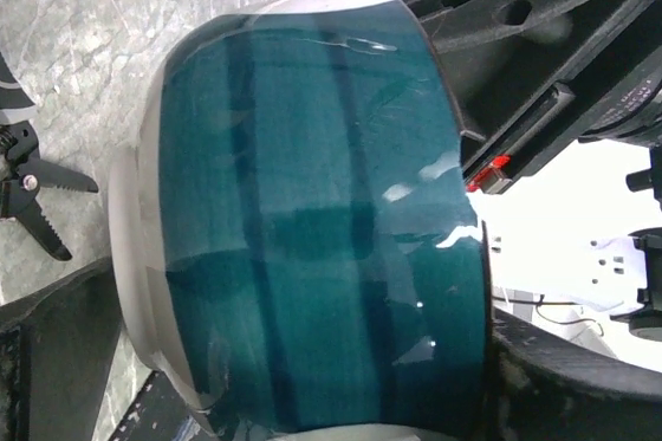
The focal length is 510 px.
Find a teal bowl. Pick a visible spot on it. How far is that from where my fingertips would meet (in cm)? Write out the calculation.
Where the fingertips would meet: at (261, 266), depth ≈ 14.9 cm
Teal bowl: at (296, 229), depth ≈ 8.0 cm
Forward = object depth - fingertip depth = 8.0 - 14.9 = -6.9 cm
Right of the fingertips ≈ 0.8 cm
Down from the fingertips ≈ -1.4 cm
Total distance = √(forward² + right² + down²) = √((-6.9)² + 0.8² + (-1.4)²) = 7.1 cm
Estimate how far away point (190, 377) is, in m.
0.089
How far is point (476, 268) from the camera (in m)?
0.082
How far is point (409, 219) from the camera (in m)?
0.081
